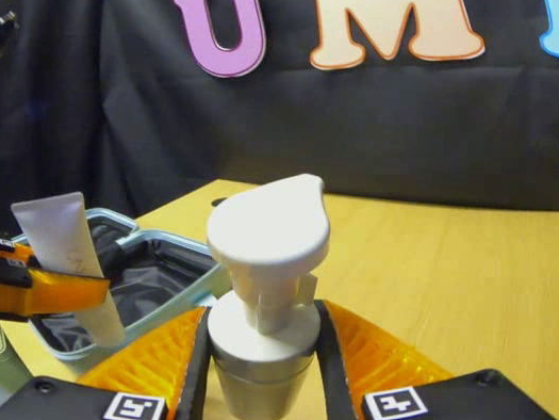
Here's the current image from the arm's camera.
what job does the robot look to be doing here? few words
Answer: Probably packing toiletries into a case
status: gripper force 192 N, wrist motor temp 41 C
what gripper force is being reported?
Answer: 192 N
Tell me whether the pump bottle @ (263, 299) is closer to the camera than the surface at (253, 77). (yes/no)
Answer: yes
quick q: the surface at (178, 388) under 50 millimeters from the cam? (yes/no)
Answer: no
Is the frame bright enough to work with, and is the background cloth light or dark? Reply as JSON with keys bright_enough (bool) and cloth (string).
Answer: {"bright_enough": true, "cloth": "dark"}
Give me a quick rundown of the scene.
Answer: An orange-fingered gripper is holding a white pump-style bottle up close over a yellow wood-look table. To the left, another orange gripper holds a pale tube near an open light-blue case with a dark lining. Behind the table hangs a black cloth with big colorful letters on it.
